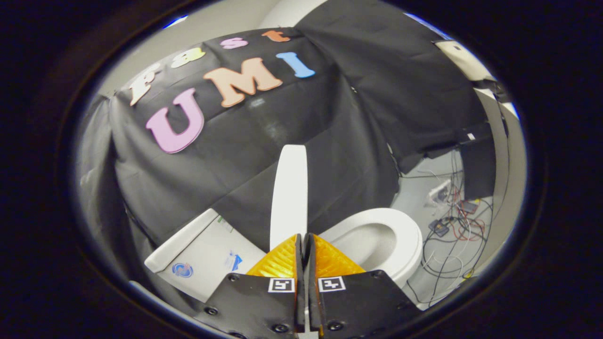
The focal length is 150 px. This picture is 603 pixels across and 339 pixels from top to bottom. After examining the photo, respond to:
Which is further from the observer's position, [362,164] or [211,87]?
[362,164]

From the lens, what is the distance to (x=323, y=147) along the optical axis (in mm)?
817

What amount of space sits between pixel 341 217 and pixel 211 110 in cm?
97.4

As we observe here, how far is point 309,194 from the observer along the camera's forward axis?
79.0 cm

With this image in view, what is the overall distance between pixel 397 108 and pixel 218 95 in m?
1.086

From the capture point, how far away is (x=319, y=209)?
0.818 m

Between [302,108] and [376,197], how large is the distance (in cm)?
81.3

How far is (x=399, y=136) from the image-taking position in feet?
3.079

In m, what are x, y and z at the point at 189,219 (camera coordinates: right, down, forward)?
(-0.533, 0.232, 0.538)

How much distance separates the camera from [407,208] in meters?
0.881

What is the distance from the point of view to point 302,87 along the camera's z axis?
72.7 centimetres

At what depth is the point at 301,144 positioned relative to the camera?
29.87 inches

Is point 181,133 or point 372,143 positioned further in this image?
point 372,143

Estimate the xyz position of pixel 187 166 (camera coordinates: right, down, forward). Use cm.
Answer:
(-51.7, -4.8, 53.6)

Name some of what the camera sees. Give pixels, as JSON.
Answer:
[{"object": "tank", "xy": [202, 254]}, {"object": "toilet lid", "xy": [289, 193]}, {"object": "toilet seat", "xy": [410, 235]}]

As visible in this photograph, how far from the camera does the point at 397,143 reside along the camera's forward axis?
97.5 cm

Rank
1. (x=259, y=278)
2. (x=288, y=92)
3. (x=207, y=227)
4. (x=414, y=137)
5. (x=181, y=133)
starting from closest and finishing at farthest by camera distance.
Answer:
(x=259, y=278) → (x=207, y=227) → (x=181, y=133) → (x=288, y=92) → (x=414, y=137)

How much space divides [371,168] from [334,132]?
14.27 inches
